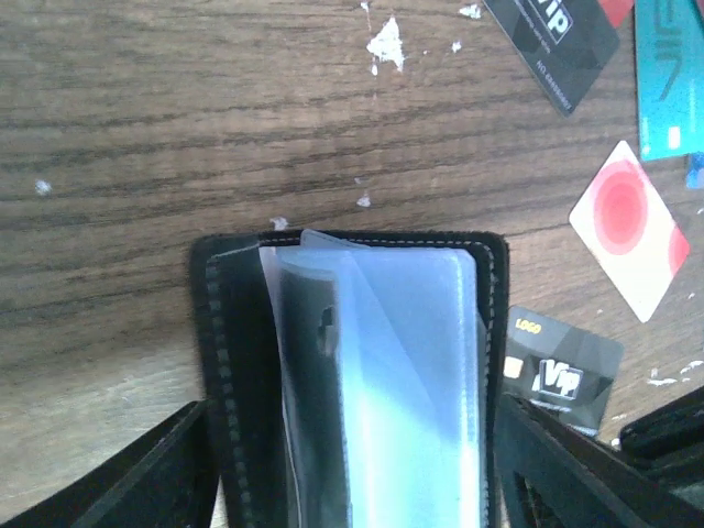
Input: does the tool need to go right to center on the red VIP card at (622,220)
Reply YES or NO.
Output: YES
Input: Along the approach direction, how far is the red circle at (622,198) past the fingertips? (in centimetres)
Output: 14.1 centimetres
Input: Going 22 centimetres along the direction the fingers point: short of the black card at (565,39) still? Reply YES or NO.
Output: NO
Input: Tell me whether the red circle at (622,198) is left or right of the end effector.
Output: Right
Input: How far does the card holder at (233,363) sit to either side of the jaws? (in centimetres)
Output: Left by 2.5 centimetres
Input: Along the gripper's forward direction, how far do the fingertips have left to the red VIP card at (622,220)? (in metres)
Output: 0.138 metres
